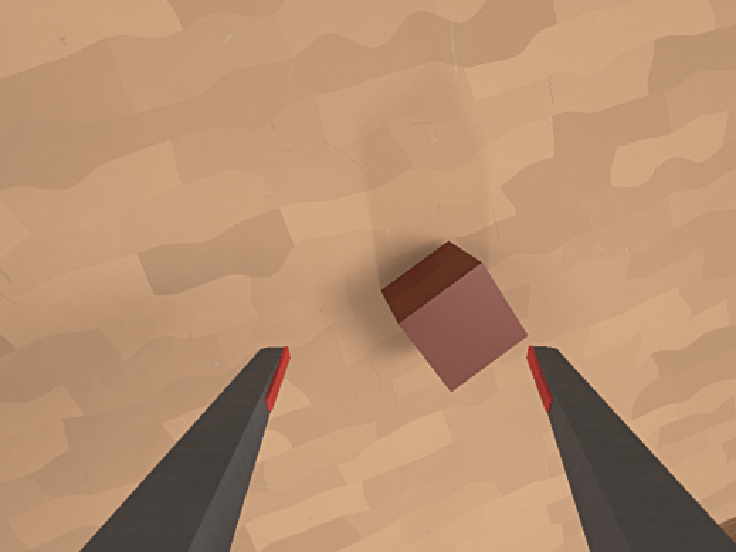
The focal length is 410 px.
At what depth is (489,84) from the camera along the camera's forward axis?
0.613ft

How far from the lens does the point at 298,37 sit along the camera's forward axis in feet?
0.564

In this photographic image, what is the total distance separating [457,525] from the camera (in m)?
0.264

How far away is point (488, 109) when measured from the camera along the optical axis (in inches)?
7.49

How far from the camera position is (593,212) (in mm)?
213

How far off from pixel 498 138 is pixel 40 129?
193 millimetres

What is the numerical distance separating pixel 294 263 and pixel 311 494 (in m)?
0.138

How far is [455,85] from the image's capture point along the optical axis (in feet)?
0.608

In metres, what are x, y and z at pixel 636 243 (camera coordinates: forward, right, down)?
(0.223, 0.154, -0.019)

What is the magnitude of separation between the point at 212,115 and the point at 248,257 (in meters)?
0.062

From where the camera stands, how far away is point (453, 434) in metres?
0.243

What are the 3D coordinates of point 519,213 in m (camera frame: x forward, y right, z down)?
(0.208, 0.080, -0.033)

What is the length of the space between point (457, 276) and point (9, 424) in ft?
0.709

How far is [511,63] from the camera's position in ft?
0.608

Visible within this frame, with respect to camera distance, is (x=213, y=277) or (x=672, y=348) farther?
(x=672, y=348)
